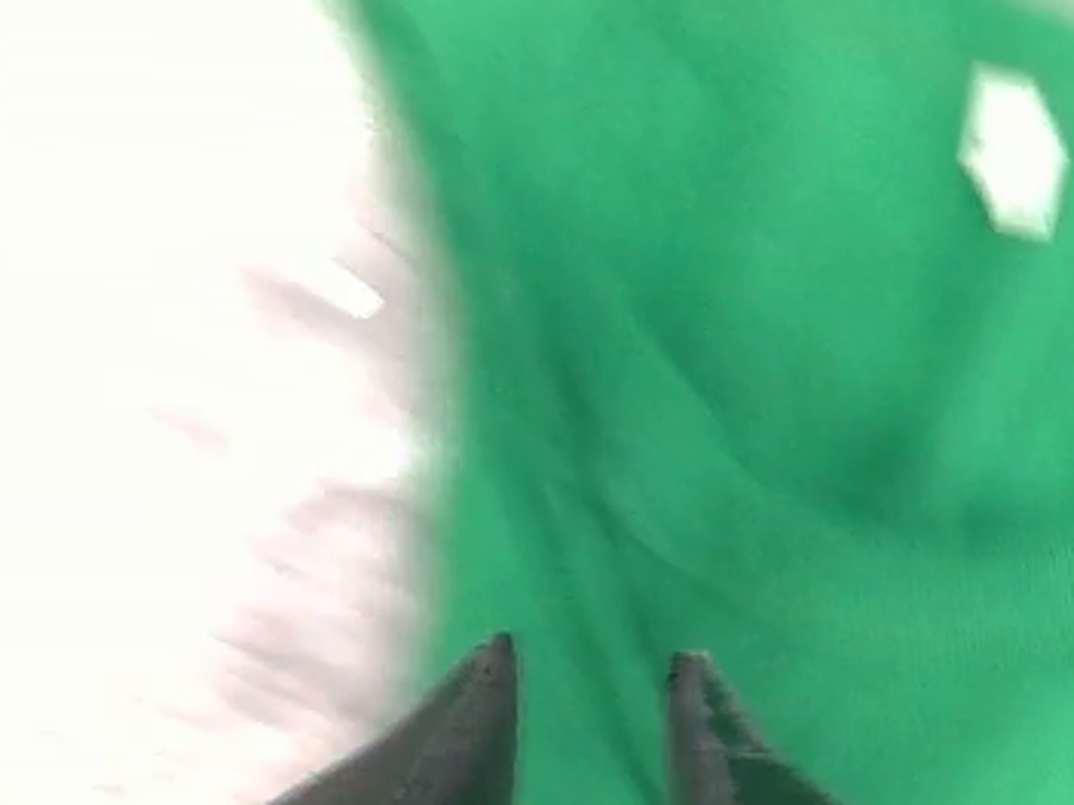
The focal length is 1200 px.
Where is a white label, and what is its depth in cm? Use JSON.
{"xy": [1014, 151], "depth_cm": 22.5}
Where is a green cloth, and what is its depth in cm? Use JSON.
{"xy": [1041, 527], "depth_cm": 24.4}
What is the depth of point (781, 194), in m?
0.214
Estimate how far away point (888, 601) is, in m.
0.239
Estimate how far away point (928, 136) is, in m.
0.220
